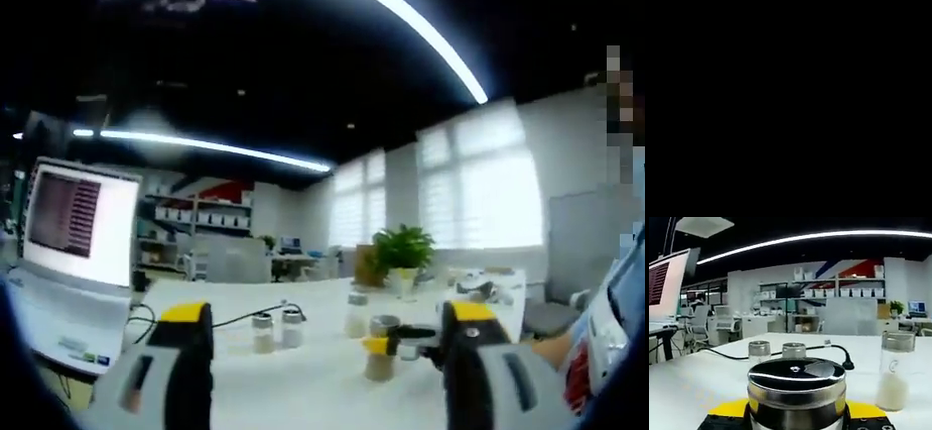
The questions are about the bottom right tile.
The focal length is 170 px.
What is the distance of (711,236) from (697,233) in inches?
15.16

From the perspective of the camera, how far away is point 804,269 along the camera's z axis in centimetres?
541.3

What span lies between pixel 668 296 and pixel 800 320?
514.2cm

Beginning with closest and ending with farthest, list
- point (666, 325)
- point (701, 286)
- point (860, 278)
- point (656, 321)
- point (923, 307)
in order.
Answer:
1. point (666, 325)
2. point (656, 321)
3. point (923, 307)
4. point (860, 278)
5. point (701, 286)

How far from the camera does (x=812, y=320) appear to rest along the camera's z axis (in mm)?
5383

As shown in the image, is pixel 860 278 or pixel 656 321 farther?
pixel 860 278

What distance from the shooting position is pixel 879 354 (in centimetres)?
54.0

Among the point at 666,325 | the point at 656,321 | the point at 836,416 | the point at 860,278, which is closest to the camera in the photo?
the point at 836,416

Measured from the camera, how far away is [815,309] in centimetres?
528.2

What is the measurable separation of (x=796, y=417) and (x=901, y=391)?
0.225 m

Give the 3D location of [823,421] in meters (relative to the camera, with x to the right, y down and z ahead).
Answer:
(0.015, 0.047, 0.072)

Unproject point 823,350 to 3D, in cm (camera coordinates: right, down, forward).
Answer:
(12.3, 10.3, 63.3)

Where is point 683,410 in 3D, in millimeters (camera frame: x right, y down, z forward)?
(-176, 141, 215)

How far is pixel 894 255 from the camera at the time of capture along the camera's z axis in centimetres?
421.6

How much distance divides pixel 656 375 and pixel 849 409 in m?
0.464

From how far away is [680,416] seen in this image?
0.198m

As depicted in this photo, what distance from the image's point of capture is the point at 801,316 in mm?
5420

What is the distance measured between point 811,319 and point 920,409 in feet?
17.170

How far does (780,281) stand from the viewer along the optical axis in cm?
539.2

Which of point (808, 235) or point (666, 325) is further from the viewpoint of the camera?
point (808, 235)

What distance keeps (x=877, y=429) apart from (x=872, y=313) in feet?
4.426

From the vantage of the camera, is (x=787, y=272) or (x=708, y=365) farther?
(x=787, y=272)

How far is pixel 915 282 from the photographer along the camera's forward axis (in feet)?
12.904
